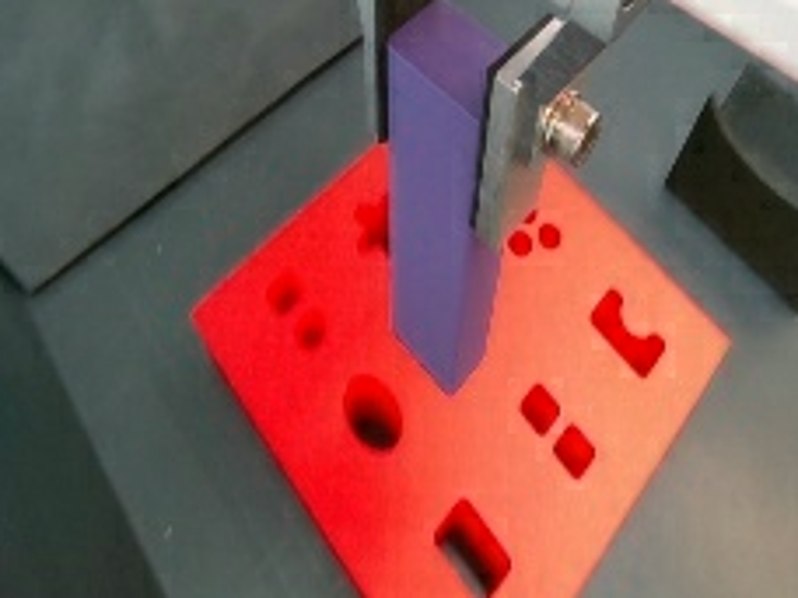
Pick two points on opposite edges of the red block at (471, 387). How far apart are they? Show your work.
Actual size ≈ 22.8 cm
Opposite edges: (322, 533), (626, 238)
Size in the image = √((626 - 322)² + (533 - 238)²) = 424 px
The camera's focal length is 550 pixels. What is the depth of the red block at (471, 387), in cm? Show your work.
Depth = focal length · actual size / size in the image = 550 · 22.8 / 424 = 29.6 cm
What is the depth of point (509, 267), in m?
0.340
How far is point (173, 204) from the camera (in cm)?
41.0
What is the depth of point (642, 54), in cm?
49.3
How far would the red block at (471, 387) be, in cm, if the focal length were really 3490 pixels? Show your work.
Depth = focal length · actual size / size in the image = 3490 · 22.8 / 424 = 187.7 cm
